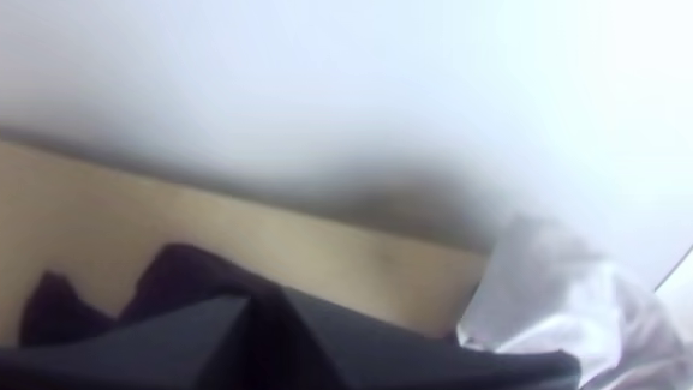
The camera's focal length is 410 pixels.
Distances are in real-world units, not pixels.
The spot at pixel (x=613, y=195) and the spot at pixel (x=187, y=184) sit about twenty-nine inches from each other.
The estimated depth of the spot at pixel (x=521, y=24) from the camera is seventeen inches.
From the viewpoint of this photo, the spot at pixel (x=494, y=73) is nineteen inches away.
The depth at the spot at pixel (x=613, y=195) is twenty-two inches.
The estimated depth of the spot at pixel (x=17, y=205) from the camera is eighteen inches.
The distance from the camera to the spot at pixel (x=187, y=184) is twenty-eight inches.
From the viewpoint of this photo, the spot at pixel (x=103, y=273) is sixteen inches away.
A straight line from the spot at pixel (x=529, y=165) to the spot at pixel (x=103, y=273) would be twenty-three inches long.
